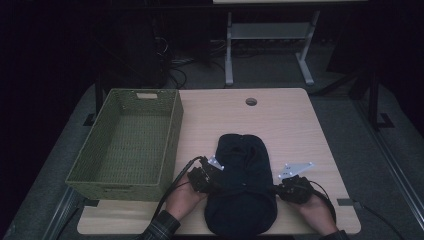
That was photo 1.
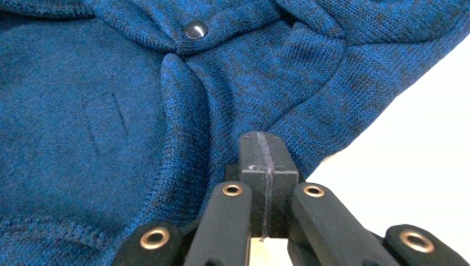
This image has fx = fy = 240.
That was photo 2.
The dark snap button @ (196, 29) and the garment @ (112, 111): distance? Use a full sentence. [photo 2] The Euclidean distance from the dark snap button @ (196, 29) to the garment @ (112, 111) measures 66 mm.
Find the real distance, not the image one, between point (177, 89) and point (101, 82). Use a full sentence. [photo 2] Going straight from point (177, 89) to point (101, 82) covers 65 mm.
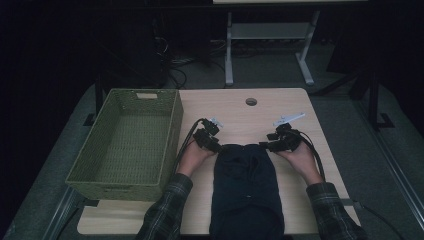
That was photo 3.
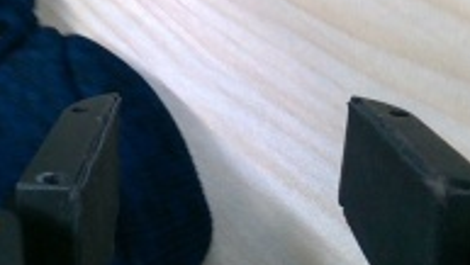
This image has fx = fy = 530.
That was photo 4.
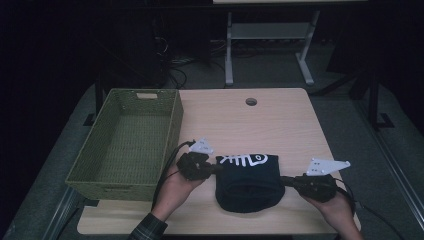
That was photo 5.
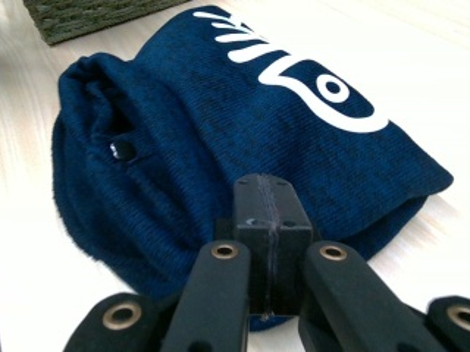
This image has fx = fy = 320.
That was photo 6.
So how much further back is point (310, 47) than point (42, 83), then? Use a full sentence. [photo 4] Measured from the camera, point (310, 47) sits behind point (42, 83) by 30 mm.
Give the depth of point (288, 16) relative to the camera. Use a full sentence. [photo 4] The estimated depth of point (288, 16) from the camera is 162 mm.
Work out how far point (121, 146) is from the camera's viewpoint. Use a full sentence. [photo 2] Measured from the camera, point (121, 146) is 106 mm away.
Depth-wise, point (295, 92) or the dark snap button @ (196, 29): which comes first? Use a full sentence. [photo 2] Comparing how far point (295, 92) and the dark snap button @ (196, 29) are from the camera, the nearer is point (295, 92).
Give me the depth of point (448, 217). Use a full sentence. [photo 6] From where the picture was taken, point (448, 217) is about 185 mm away.
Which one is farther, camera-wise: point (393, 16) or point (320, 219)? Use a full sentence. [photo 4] Seen from the camera, of point (393, 16) and point (320, 219) the further one is point (393, 16).
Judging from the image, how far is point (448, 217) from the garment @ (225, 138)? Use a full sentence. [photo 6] The actual distance between point (448, 217) and the garment @ (225, 138) is close to 137 mm.
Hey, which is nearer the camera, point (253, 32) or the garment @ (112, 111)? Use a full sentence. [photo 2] In the depth comparison of point (253, 32) and the garment @ (112, 111), the closer one is the garment @ (112, 111).
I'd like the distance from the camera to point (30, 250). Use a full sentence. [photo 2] Point (30, 250) appears at a camera distance of 86 mm.
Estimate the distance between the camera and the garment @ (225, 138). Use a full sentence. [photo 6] Looking through the camera, the garment @ (225, 138) is about 155 mm away.
